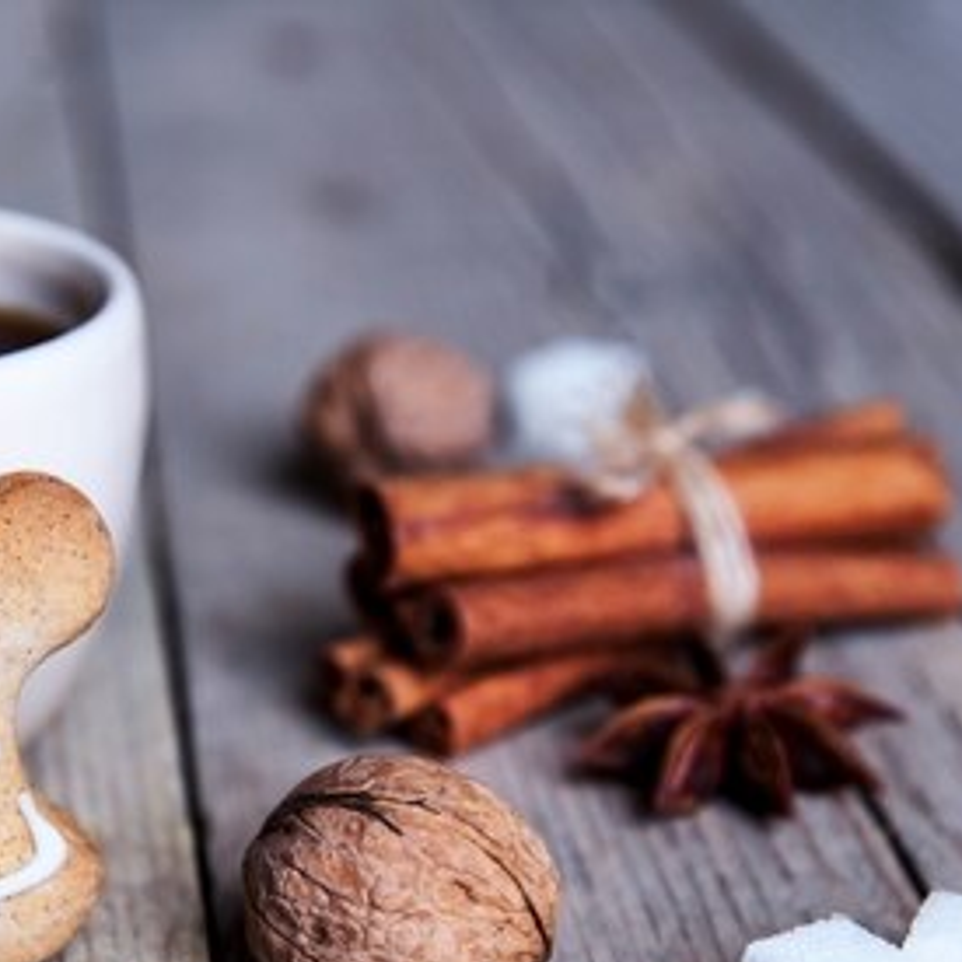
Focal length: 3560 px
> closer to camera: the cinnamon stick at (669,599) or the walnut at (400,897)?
the walnut
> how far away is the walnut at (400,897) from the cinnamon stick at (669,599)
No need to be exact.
115 millimeters
